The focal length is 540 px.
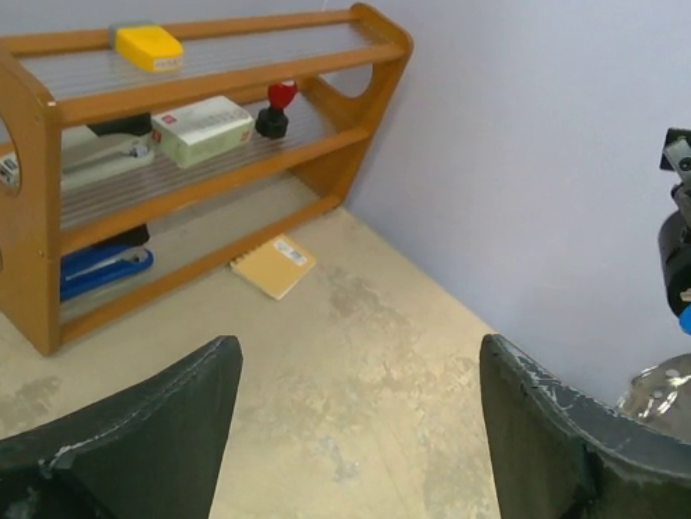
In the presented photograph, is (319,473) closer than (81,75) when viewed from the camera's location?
No

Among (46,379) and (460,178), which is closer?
(46,379)

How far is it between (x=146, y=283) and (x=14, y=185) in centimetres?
21.9

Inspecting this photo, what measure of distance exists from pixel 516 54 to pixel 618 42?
0.13m

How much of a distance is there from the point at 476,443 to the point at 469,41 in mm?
534

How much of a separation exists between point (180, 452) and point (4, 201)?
457mm

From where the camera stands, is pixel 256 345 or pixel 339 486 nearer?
pixel 339 486

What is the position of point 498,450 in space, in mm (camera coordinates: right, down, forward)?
(35, 43, 120)

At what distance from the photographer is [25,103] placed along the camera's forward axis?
1.264ft

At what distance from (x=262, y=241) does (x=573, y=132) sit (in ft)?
1.47

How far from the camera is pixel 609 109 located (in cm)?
64.8

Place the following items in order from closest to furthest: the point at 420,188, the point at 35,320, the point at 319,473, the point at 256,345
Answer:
the point at 35,320
the point at 319,473
the point at 256,345
the point at 420,188

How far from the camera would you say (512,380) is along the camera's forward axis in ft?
0.36

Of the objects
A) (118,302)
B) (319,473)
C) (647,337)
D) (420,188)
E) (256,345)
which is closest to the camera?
(319,473)

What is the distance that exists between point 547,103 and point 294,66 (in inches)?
13.51

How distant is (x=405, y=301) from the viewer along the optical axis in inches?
31.95

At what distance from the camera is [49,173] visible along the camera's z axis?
16.13 inches

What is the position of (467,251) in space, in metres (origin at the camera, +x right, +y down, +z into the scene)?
(0.195, -0.013, 0.849)

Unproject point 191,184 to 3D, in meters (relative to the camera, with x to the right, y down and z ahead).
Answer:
(-0.169, -0.082, 0.608)

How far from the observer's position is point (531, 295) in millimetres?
808

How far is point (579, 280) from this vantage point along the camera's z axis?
0.75 meters

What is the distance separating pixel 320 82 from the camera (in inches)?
32.40

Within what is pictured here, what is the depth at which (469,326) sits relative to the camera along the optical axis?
0.82 m
